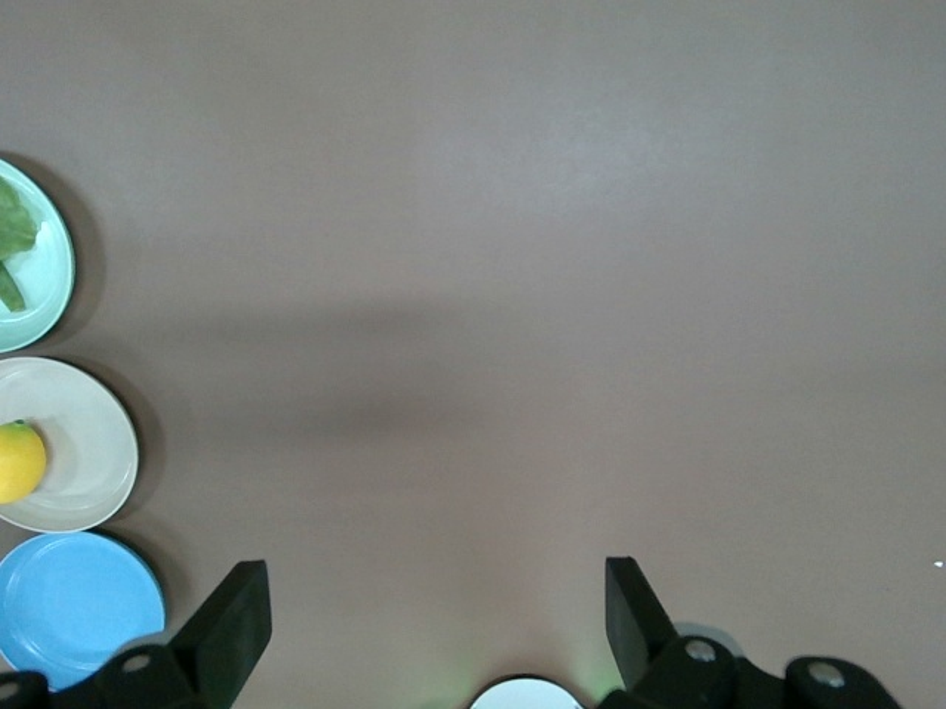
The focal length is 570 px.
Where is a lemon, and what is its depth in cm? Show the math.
Pixel: (19, 461)
Edge pixels: (23, 423), (23, 498)
Span in the image = 498 - 423 = 75 px
Real span ~ 7.7 cm
Distance from the camera = focal length * real span / span in the image = 570 * 7.7 / 75 = 58.5 cm
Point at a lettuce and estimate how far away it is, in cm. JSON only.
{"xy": [14, 244], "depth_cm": 56.1}
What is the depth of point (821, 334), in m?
0.578
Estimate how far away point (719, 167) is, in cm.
54.5
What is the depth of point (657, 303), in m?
0.574
